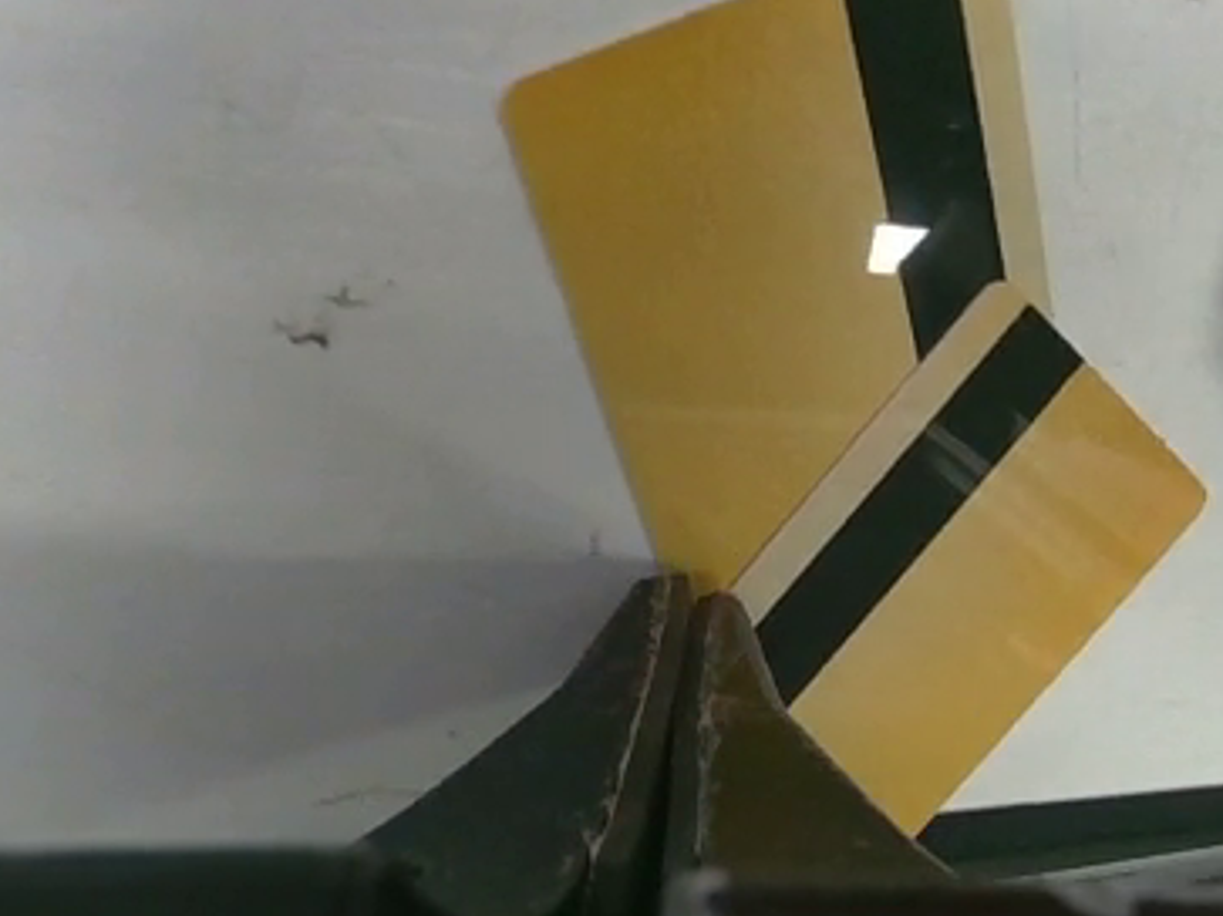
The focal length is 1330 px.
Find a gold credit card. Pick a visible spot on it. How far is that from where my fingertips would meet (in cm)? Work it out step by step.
Where the fingertips would meet: at (686, 615), depth ≈ 14.9 cm
Gold credit card: at (779, 186), depth ≈ 13.4 cm
Forward = object depth − fingertip depth = 13.4 − 14.9 = -1.5 cm
Right of the fingertips ≈ 1.0 cm
Down from the fingertips ≈ -4.5 cm
Straight-line distance = √(forward² + right² + down²) = √((-1.5)² + 1.0² + (-4.5)²) = 4.8 cm
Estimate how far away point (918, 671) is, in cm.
17.2
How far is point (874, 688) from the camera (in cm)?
17.1
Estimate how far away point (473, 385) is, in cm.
13.1
